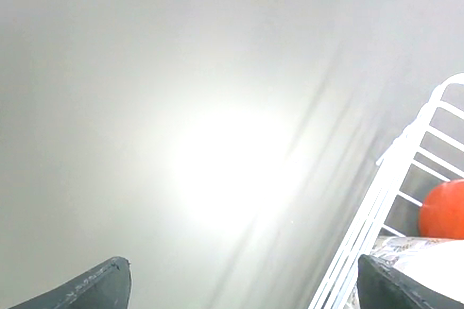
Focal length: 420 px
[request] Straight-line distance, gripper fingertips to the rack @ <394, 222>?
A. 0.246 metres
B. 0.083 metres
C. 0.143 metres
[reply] A. 0.246 metres
